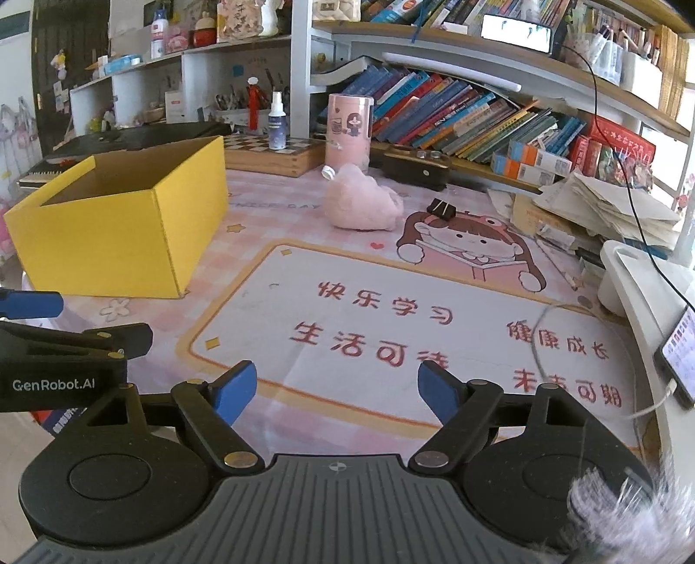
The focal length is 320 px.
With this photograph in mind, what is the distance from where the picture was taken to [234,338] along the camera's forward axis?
26.6cm

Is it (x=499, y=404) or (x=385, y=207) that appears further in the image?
(x=385, y=207)

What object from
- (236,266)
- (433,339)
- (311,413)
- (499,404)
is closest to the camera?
(499,404)

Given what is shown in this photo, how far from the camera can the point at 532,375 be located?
0.244 m

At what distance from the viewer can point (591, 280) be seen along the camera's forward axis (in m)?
0.360

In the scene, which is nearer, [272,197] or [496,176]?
[272,197]

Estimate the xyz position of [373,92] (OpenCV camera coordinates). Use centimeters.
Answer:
(8.8, -45.1, 64.8)

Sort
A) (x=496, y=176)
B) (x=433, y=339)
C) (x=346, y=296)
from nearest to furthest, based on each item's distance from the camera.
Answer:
(x=433, y=339) → (x=346, y=296) → (x=496, y=176)

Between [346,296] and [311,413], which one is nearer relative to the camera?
[311,413]

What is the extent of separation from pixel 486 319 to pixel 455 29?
0.575m

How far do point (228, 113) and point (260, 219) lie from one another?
60.9 centimetres

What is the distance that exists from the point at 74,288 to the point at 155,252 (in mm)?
140

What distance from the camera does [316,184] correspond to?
1.830 feet

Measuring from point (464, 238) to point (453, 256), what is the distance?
0.202 feet

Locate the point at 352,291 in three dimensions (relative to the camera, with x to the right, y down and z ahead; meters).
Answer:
(0.016, 0.003, 0.324)

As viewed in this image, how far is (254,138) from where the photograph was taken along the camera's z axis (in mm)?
670

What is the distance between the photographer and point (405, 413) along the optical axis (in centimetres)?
21.7

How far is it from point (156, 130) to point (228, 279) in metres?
0.781

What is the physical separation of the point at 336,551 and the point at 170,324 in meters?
0.282

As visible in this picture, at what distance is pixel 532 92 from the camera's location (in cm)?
57.3

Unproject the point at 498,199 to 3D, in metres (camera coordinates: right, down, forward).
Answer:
(0.319, -0.174, 0.565)

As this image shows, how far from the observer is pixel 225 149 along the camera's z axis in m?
0.606

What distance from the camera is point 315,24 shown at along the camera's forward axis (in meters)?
0.527
